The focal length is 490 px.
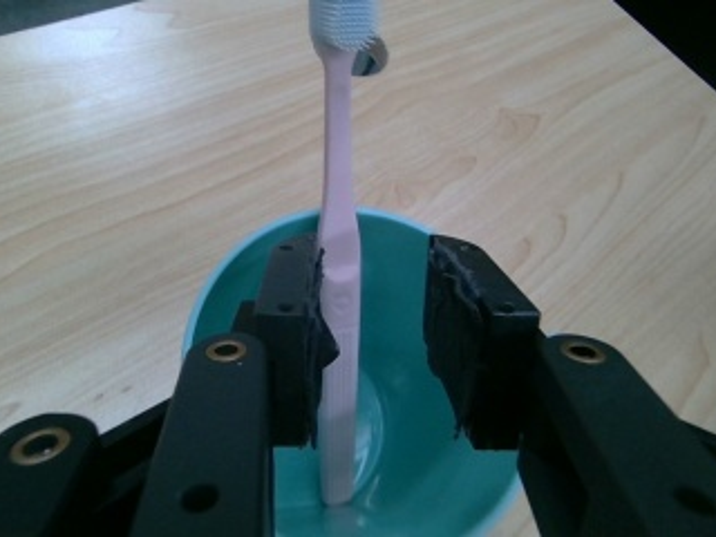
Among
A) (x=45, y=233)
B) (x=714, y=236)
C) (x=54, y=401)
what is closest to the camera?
(x=54, y=401)

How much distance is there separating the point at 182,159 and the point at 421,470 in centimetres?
18.3

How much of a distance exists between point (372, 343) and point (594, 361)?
0.428ft

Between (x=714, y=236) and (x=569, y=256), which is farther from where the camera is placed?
(x=714, y=236)

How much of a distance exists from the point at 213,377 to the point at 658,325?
28.3 centimetres

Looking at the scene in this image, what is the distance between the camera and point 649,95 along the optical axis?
0.378m

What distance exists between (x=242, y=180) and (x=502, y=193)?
0.492ft

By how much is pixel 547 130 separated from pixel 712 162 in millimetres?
132

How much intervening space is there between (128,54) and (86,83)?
0.103 feet

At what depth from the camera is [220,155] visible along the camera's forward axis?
0.249 m

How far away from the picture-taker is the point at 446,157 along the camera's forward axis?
0.291 meters

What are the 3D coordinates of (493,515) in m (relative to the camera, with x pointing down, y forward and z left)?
(0.064, 0.127, -0.035)

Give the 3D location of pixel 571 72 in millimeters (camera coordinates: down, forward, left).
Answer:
(-143, 364, -155)

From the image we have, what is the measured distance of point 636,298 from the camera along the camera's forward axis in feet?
0.929

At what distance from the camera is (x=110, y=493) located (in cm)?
6.0

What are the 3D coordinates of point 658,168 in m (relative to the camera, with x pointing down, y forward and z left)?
(-0.067, 0.340, -0.202)

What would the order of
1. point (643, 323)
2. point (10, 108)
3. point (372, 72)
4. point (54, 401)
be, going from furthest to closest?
1. point (372, 72)
2. point (643, 323)
3. point (10, 108)
4. point (54, 401)

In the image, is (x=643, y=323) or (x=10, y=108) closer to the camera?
(x=10, y=108)

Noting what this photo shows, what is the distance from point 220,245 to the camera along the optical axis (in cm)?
22.7

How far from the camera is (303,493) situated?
18.1 cm

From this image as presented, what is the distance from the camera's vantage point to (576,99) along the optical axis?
1.151 ft

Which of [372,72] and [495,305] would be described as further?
[372,72]

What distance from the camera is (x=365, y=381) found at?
0.207 metres
